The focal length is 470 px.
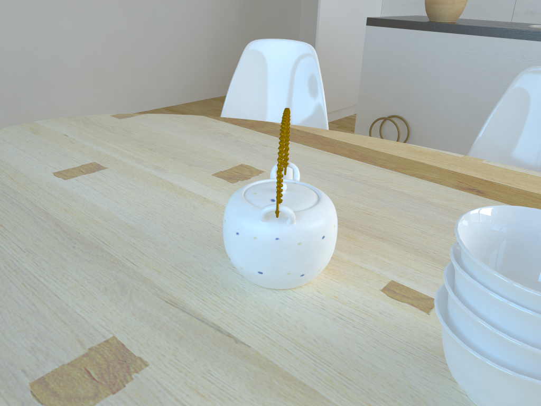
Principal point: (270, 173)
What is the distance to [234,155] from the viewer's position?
1034 millimetres

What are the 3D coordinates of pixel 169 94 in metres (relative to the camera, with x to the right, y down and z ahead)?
(-0.94, -0.73, 4.34)

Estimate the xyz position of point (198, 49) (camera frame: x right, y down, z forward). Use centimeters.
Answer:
(-68, -118, 446)

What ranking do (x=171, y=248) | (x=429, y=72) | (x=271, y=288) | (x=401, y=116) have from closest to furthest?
1. (x=271, y=288)
2. (x=171, y=248)
3. (x=429, y=72)
4. (x=401, y=116)

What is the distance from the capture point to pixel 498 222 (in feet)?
1.48

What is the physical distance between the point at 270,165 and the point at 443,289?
566mm

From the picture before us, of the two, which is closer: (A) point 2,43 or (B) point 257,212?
(B) point 257,212

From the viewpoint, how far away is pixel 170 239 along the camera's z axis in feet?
2.24

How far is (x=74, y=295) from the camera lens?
1.82 ft

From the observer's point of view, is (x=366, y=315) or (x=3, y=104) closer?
(x=366, y=315)

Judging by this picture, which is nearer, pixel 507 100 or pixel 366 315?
pixel 366 315

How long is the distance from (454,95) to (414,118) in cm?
23

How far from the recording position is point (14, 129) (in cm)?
115

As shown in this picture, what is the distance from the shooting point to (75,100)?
3.66 meters

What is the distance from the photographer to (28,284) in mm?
570

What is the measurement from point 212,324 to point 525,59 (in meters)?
1.95

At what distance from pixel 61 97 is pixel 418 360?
3633 millimetres

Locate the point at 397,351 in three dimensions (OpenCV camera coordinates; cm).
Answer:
(13, 19, 49)

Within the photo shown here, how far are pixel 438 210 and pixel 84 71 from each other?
3.45 m

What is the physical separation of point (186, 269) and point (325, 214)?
201mm

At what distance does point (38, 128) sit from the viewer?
1.16 meters

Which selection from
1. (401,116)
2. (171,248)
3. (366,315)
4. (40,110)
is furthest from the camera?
(40,110)

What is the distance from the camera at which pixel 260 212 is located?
524 millimetres
